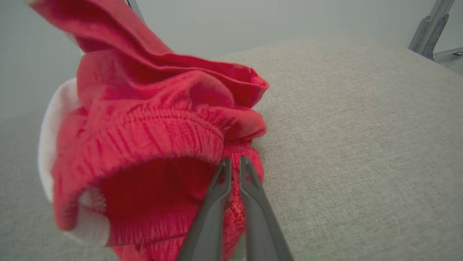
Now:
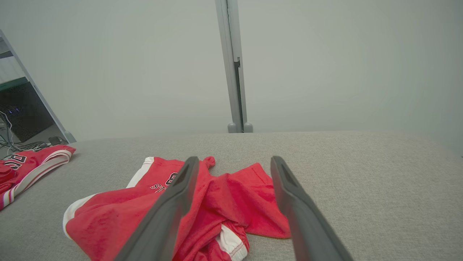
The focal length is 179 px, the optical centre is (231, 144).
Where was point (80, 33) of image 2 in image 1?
out of view
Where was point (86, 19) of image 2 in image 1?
out of view
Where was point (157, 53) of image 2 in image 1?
out of view
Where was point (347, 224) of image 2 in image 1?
[268, 156]
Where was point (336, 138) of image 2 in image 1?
[258, 51]
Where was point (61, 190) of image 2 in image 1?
out of view
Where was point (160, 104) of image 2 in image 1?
[39, 69]
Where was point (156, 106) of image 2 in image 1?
[36, 72]
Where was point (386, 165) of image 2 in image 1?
[318, 66]
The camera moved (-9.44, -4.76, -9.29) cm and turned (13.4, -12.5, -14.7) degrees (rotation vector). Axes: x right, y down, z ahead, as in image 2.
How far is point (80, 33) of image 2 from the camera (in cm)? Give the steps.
Match in image 1: out of view, so can't triangulate
Depth by eye ≈ 68.8 cm
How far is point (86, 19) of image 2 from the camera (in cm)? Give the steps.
Match in image 1: out of view, so can't triangulate
Depth by eye ≈ 65.3 cm
